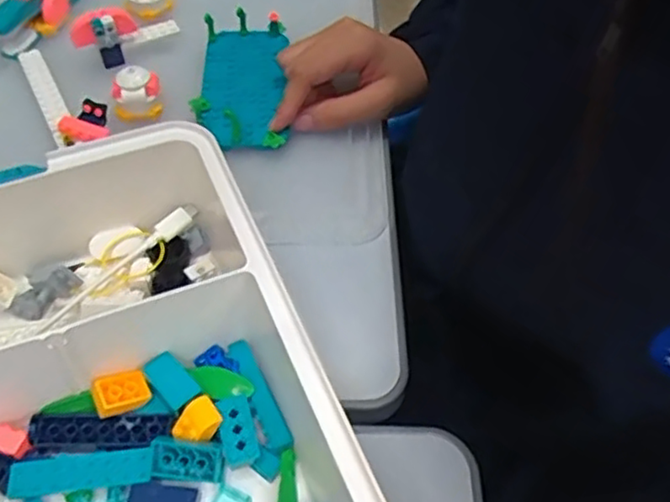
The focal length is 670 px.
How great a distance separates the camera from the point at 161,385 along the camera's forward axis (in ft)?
1.104

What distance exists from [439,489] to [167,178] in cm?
22.2

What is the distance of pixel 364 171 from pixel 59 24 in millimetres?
278

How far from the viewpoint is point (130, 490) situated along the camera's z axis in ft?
1.012

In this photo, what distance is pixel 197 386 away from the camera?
0.338 meters

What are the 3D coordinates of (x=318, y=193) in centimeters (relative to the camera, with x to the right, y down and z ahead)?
(-1.1, -3.7, 43.4)

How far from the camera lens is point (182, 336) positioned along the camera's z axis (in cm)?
33.4

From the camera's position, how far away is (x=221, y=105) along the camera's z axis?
1.544 feet

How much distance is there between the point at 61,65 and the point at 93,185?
18.1cm

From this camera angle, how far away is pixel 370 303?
0.389 metres

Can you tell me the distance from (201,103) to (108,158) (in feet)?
0.401

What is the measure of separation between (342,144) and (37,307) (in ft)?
0.722

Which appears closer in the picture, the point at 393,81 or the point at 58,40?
the point at 393,81

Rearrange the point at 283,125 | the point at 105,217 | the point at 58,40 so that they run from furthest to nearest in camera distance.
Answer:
the point at 58,40 → the point at 283,125 → the point at 105,217

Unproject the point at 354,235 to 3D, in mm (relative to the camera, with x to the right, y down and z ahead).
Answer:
(12, -10, 418)

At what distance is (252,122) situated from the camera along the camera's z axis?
1.500 feet

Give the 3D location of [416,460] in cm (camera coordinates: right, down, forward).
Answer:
(4.0, 10.4, 33.3)

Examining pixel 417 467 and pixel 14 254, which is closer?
pixel 417 467

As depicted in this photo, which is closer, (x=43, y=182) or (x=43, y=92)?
(x=43, y=182)

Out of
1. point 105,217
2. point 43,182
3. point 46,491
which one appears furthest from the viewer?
point 105,217

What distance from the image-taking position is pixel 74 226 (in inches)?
14.96

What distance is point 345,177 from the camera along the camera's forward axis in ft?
1.465

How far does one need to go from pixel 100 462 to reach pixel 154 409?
34mm
